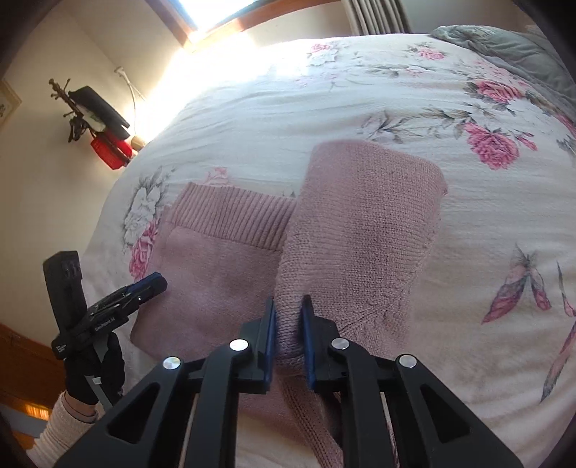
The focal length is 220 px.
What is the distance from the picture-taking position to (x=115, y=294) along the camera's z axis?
8.81 inches

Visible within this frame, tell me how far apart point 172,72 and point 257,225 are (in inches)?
90.09

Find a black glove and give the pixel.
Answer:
(95, 374)

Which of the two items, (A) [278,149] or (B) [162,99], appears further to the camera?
(B) [162,99]

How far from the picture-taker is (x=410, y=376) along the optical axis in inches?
2.16

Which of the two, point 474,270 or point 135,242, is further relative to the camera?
point 135,242

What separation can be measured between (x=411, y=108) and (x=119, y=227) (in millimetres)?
641

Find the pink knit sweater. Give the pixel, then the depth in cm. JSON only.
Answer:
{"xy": [223, 266], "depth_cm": 25.8}

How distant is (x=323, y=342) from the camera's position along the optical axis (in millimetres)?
78

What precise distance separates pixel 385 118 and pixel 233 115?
12.94 inches

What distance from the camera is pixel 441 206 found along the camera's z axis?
0.603 ft

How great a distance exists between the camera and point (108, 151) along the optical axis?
139.5 cm

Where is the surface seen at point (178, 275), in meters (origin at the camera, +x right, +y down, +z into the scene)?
(-0.153, 0.041, 0.279)

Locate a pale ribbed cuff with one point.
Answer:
(61, 428)

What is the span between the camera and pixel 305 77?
1.575 ft

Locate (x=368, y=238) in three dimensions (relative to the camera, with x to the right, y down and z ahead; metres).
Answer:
(0.048, -0.005, 0.128)

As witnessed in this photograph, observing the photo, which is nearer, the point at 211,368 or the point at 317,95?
the point at 211,368

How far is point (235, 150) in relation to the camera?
1.190 ft

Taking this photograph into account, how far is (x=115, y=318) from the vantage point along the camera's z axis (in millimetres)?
159

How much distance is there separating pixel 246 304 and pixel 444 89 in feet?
1.595
